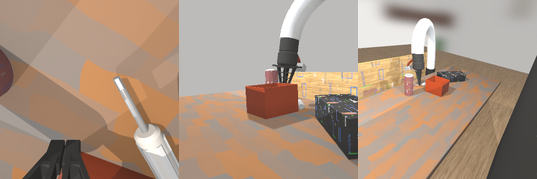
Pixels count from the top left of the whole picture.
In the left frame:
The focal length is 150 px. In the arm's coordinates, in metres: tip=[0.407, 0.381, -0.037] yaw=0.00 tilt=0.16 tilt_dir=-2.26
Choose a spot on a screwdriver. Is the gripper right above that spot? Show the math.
Screwdriver: pixel (152, 142)
Going straight down, the gripper lands at: (74, 116)
Error right in the image ~ 0.067 m
Error up in the image ~ -0.004 m
Image right, in the arm's axes = (cos(yaw), sin(yaw)) = (cos(0.00), sin(0.00)) = (1.000, 0.000)
Image up, in the arm's axes = (-sin(yaw), cos(yaw)) = (0.000, 1.000)
Move = error right * image right + error up * image up = 0.067 * (1.000, 0.000) + (-0.004) * (0.000, 1.000) = (0.067, -0.004) m
New position = tip + move = (0.407, 0.381) + (0.067, -0.004) = (0.474, 0.377) m
Length of the move = sqrt(0.067**2 + (-0.004)**2) = 0.067 m
Lined up (within 0.02 m)? 0.067 >= 0.02, so no
